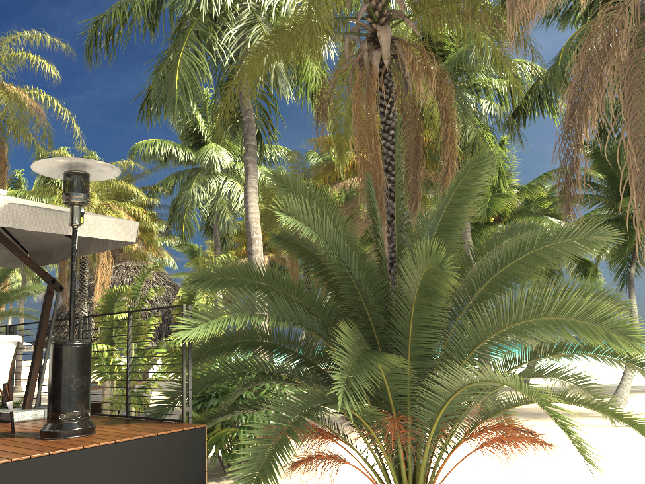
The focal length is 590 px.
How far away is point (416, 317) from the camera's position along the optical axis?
5561mm

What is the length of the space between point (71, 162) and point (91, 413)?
2.58 metres

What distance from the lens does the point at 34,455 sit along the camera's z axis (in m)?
3.74

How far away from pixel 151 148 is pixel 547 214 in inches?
785

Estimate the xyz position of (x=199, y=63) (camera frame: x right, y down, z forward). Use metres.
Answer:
(-2.77, -4.02, 13.10)

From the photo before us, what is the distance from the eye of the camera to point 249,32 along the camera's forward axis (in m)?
13.8

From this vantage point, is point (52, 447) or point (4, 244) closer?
point (52, 447)

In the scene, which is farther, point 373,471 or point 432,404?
point 373,471

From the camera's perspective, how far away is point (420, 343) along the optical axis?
6192mm

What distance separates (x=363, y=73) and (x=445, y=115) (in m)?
1.73

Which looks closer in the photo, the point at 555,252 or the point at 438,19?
the point at 555,252

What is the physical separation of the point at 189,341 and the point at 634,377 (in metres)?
36.6

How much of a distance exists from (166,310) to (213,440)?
13177mm

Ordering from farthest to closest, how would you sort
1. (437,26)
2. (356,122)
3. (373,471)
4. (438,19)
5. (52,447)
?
(437,26) → (438,19) → (356,122) → (373,471) → (52,447)

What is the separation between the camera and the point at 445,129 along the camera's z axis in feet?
28.6

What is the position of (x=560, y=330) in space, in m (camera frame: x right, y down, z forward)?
(2.03, 0.76, 5.04)

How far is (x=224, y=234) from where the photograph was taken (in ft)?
108

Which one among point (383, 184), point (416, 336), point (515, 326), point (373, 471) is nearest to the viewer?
point (515, 326)

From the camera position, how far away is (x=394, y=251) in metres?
8.85

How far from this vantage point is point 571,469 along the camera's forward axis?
11360mm

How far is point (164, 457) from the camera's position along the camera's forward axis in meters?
4.47

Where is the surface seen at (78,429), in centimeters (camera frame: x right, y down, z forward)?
(-183, 141, 443)

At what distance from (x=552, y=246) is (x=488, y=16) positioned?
4.69 metres
